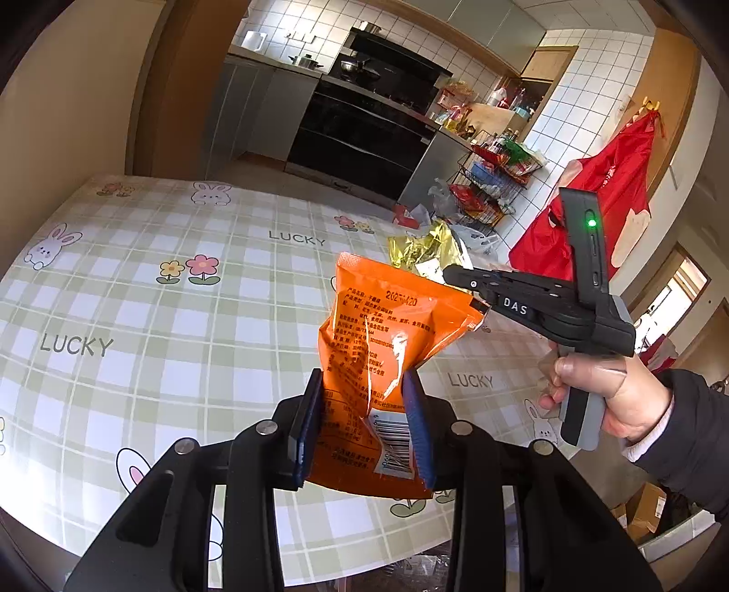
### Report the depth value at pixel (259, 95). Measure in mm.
1342

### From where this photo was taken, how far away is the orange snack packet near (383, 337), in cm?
12.3

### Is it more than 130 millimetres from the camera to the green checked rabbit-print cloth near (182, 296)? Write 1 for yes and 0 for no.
1

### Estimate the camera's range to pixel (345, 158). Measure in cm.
187.2

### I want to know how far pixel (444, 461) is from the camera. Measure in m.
0.073

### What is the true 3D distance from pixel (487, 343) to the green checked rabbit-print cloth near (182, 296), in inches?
17.8

